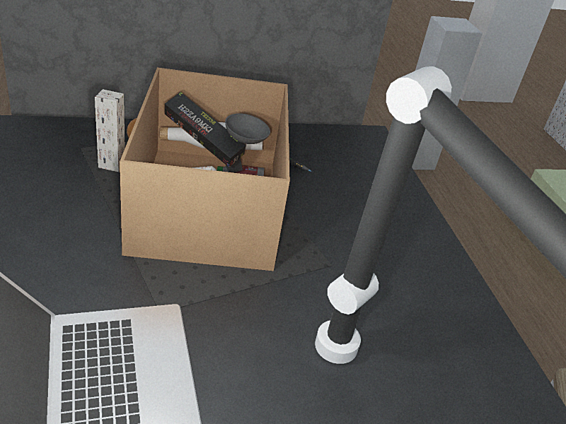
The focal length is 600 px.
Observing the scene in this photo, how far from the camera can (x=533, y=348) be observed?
237.3cm

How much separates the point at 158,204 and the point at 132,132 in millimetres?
149

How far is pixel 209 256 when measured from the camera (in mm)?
1187

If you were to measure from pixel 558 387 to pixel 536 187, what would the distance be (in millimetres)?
1209

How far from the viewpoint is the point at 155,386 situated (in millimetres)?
942

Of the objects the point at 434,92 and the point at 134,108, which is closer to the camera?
the point at 434,92

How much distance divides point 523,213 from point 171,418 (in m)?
0.59

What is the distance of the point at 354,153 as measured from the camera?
1.63 metres

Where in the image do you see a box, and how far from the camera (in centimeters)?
(110,128), 133.8 centimeters

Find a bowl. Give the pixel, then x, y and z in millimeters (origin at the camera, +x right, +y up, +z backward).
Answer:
(247, 128), at (-79, 183, -1327)

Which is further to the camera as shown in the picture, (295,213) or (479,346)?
(295,213)

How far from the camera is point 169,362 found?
982 mm

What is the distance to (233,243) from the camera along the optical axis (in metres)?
1.17

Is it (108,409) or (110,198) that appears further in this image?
(110,198)

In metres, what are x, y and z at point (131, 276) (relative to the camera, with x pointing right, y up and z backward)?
(-0.287, -0.123, -1.145)

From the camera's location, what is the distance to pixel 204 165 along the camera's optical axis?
4.827 ft

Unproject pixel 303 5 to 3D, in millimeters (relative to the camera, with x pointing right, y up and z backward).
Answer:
(59, 588, -1710)

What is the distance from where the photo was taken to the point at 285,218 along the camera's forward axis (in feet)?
4.44

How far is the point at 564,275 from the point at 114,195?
983 mm
